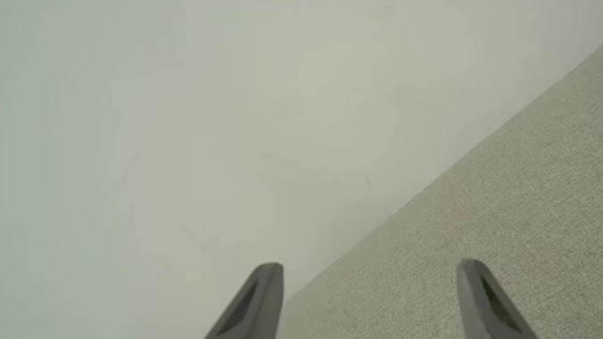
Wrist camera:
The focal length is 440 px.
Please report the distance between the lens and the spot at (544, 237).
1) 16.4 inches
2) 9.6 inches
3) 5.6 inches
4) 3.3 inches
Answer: 2) 9.6 inches
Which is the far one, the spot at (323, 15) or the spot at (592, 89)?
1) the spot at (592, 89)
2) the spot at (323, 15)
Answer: 2) the spot at (323, 15)
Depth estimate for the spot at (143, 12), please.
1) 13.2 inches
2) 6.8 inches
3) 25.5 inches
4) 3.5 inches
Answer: 3) 25.5 inches
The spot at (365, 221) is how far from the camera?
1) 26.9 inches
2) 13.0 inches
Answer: 1) 26.9 inches
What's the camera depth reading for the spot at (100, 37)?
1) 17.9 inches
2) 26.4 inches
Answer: 2) 26.4 inches
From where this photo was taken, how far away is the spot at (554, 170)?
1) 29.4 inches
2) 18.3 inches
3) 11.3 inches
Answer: 3) 11.3 inches
